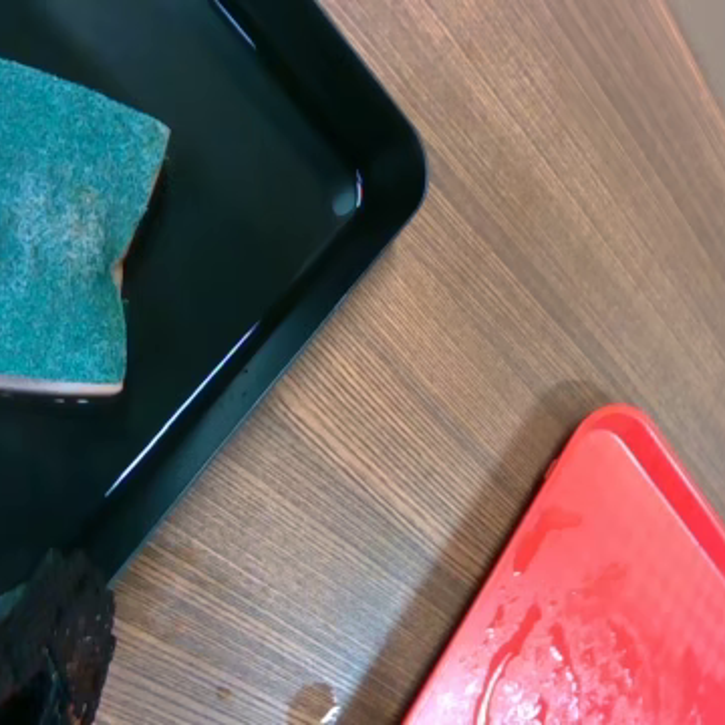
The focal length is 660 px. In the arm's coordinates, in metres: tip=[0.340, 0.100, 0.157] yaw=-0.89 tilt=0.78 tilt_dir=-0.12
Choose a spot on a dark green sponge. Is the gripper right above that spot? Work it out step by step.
Dark green sponge: at (19, 325)
Going straight down, the gripper lands at: (169, 483)
Gap right in the picture ≈ -0.045 m
Gap up in the picture ≈ 0.048 m
Picture right, in the arm's axes = (cos(yaw), sin(yaw)) = (cos(-0.89), sin(-0.89)) = (0.629, -0.777)
Picture up, in the arm's axes = (-sin(yaw), cos(yaw)) = (0.777, 0.629)
Move = gap right × picture right + gap up × picture up = -0.045 × (0.629, -0.777) + 0.048 × (0.777, 0.629) = (0.009, 0.065) m
Target = tip + move = (0.340, 0.100) + (0.009, 0.065) = (0.349, 0.165) m
Distance to move = √(0.009² + 0.065²) = 0.066 m
Lined up (within 0.02 m)? 0.066 ≥ 0.02, so no
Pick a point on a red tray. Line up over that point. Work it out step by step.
Red tray: at (605, 635)
Going straight down, the gripper lands at: (169, 483)
Gap right in the picture ≈ 0.248 m
Gap up in the picture ≈ -0.104 m
Picture right, in the arm's axes = (cos(yaw), sin(yaw)) = (cos(-0.89), sin(-0.89)) = (0.629, -0.777)
Picture up, in the arm's axes = (-sin(yaw), cos(yaw)) = (0.777, 0.629)
Move = gap right × picture right + gap up × picture up = 0.248 × (0.629, -0.777) + (-0.104) × (0.777, 0.629) = (0.075, -0.258) m
Target = tip + move = (0.340, 0.100) + (0.075, -0.258) = (0.415, -0.158) m
Distance to move = √(0.075² + (-0.258)²) = 0.269 m
Lined up before the move (within 0.02 m)? 0.269 ≥ 0.02, so no
